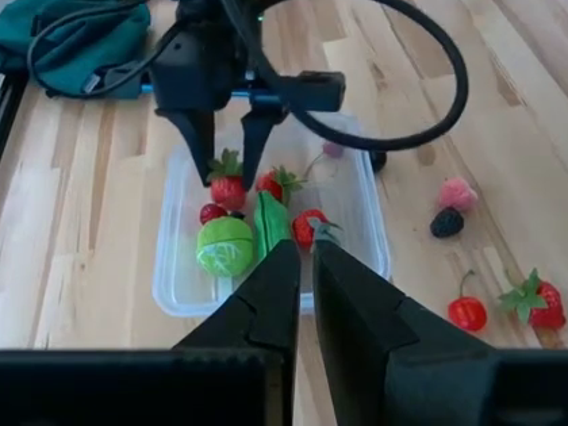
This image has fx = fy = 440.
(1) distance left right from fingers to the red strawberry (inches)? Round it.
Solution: 7 in to the right.
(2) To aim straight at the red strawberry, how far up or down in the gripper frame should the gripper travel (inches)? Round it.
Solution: 5 in down.
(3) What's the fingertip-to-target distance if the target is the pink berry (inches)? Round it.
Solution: 12 in.
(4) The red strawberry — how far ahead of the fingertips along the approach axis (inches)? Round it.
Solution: 7 in.
